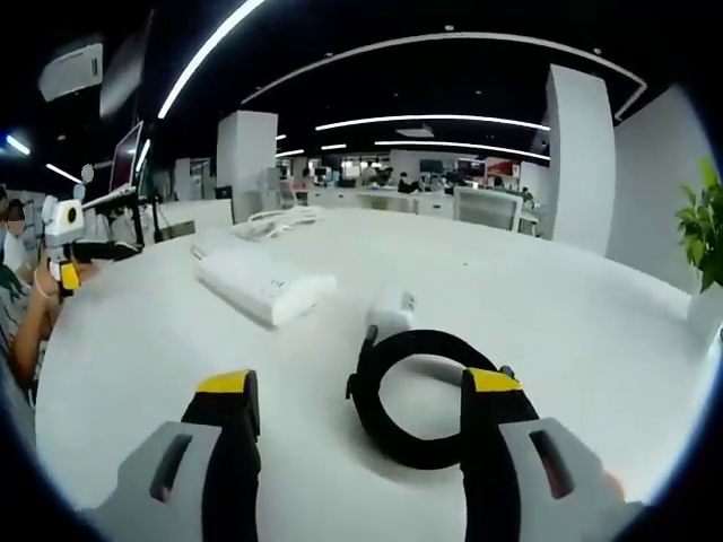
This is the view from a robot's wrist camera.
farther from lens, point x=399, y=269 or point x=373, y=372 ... point x=399, y=269
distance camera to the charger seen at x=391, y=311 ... 6.9 inches
